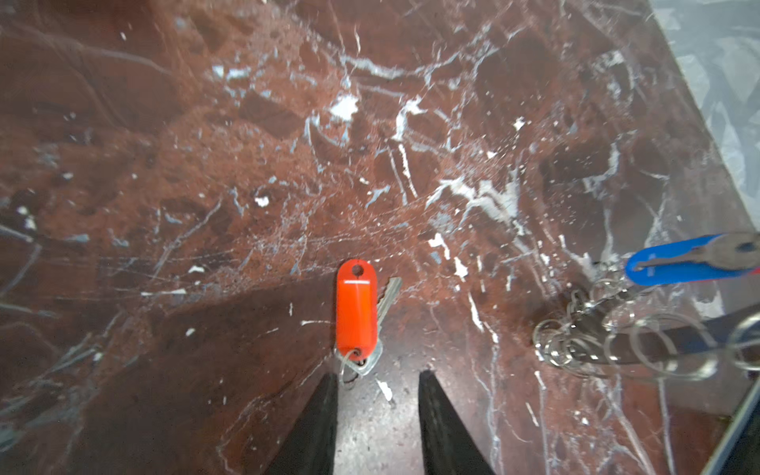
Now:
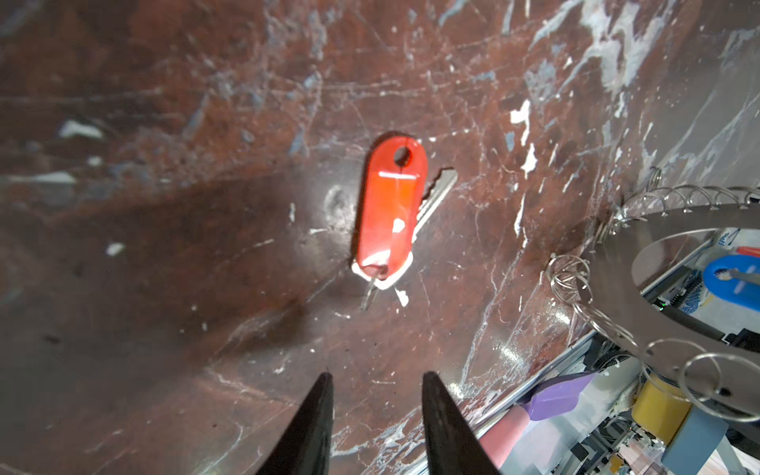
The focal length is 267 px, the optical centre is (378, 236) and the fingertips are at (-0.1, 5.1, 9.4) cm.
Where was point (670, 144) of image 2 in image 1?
[598, 248]
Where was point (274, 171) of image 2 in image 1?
[281, 284]
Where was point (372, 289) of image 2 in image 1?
[354, 376]
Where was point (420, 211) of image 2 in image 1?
[379, 307]
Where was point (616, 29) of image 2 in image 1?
[482, 192]
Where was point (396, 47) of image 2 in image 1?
[344, 219]
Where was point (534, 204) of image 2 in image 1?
[484, 301]
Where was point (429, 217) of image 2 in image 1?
[388, 311]
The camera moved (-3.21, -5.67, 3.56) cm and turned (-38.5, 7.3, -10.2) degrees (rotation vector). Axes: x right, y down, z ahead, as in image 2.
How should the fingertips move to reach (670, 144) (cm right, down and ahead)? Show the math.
Match in image 1: (598, 248)
Lens distortion: small
With the camera's turn undone = (598, 248) rotated by (38.5, -7.3, 10.2) degrees = (586, 97)
Shift in x = 586 − 670 = -84 px
Pixels from centre = 586 − 378 = 208 px
Depth = (focal length × move right − pixels from centre × move ahead) ÷ shift = (267 × (-3.21) − 208 × 3.56) ÷ (-84) = (-857.07 − 740.48) ÷ (-84) = -1597.55 ÷ (-84) = 19.0 cm
Right of the camera ≈ 20.8 cm
Down from the camera ≈ -6.1 cm
From the fingertips = (right, down, depth) − fingertips = (20.8, -6.1, 19.0) − (-0.1, 5.1, 9.4) = (20.9, -11.2, 9.6) cm
Would the fingertips close on that exact spot? no
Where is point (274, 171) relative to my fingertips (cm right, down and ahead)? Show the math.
Match in image 1: (281, 284)
Lens distortion: small, but non-square pixels can throw off triangulation
Depth ≈ 7.5 cm
Right of the camera = (x − centre x) × depth ÷ focal length = (274 − 378) × 7.5 ÷ 267 = -2.9 cm
Down from the camera = (y − centre y) × depth ÷ focal length = (171 − 236) × 7.5 ÷ 267 = -1.8 cm
From the fingertips = (right, down, depth) − fingertips = (-2.9, -1.8, 7.5) − (-0.1, 5.1, 9.4) = (-2.8, -6.9, -1.9) cm
Would the fingertips close on that exact spot? no
